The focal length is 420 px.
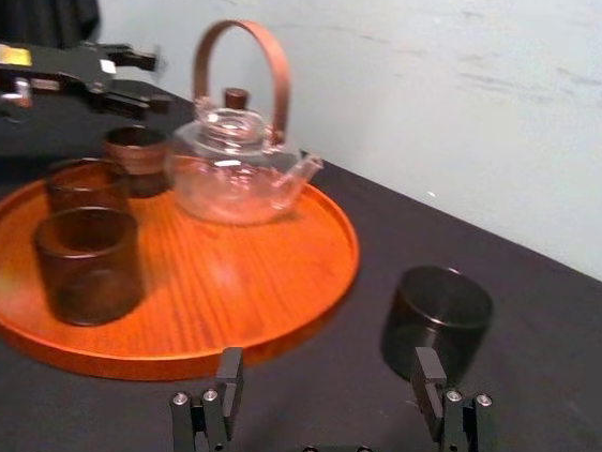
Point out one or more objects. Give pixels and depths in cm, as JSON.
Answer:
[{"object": "tray", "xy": [237, 281], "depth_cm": 36.0}, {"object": "table", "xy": [569, 400], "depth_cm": 29.1}]

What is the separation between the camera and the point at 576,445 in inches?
10.20

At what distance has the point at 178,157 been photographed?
0.42 metres

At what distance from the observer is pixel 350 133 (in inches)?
24.19

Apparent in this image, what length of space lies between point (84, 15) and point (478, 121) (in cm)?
93.4

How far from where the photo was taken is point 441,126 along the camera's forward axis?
52.2 centimetres

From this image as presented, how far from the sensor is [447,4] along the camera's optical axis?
476 millimetres

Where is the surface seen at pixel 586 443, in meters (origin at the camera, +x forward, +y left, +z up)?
(0.261, -0.184, -0.140)

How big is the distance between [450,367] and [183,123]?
60.1 centimetres

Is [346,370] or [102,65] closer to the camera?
[346,370]

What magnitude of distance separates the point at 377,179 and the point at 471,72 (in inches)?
7.42

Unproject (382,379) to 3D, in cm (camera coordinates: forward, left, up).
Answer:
(29.0, -5.7, -10.7)

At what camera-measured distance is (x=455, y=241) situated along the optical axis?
1.558 feet

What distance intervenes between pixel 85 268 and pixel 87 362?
0.193 ft

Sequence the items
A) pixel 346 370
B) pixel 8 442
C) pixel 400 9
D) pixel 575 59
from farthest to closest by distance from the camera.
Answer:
pixel 400 9 > pixel 575 59 > pixel 346 370 > pixel 8 442

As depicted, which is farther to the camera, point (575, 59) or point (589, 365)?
point (575, 59)

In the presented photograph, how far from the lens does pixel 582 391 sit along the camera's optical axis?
30.0 centimetres

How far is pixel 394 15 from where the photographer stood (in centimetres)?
52.0
